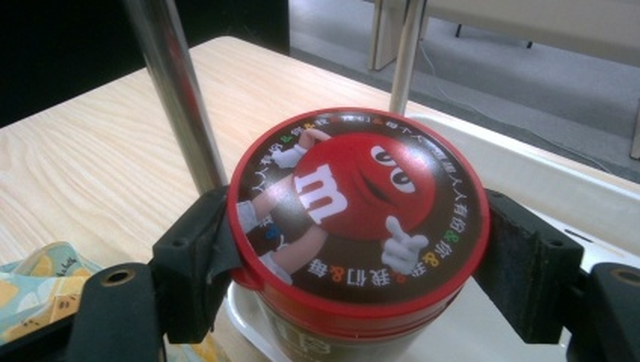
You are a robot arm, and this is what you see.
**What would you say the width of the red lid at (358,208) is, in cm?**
6.1 centimetres

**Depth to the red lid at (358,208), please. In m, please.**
0.078 metres

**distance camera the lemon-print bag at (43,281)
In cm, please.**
17.8 centimetres

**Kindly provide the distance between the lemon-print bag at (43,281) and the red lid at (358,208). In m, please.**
0.195 metres

